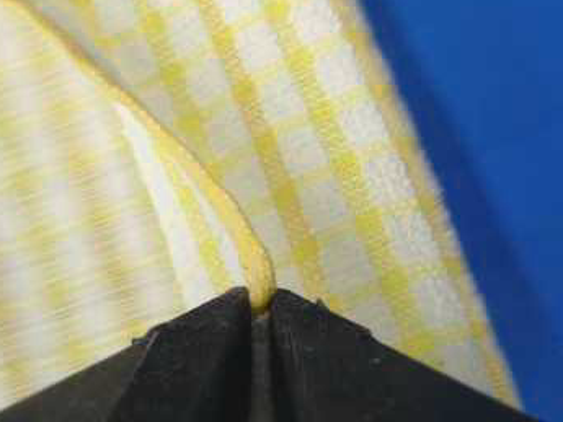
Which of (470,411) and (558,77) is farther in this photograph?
(558,77)

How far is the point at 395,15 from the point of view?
0.240 metres

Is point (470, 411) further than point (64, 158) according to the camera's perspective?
No

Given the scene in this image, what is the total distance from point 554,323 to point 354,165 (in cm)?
5.1

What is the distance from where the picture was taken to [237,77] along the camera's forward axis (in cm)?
21.7

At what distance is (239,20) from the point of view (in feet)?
0.720

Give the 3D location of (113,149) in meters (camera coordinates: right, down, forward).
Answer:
(-0.035, -0.013, 0.221)

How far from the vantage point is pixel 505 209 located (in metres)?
0.221

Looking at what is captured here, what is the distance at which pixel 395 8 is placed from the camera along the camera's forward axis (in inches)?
9.49

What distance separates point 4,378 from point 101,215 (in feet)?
0.125

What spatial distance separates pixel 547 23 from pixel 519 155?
3.2 cm

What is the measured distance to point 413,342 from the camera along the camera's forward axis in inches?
7.79

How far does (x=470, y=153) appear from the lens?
0.742 feet

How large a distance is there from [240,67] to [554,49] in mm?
69

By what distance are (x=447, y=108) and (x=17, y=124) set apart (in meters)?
0.092

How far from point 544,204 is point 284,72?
60 millimetres

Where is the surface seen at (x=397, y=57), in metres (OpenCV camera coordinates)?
(0.025, -0.034, 0.236)

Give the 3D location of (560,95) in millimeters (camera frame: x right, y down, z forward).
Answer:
(59, -25, 228)

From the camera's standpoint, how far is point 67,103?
0.742 ft

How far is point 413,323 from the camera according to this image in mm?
198
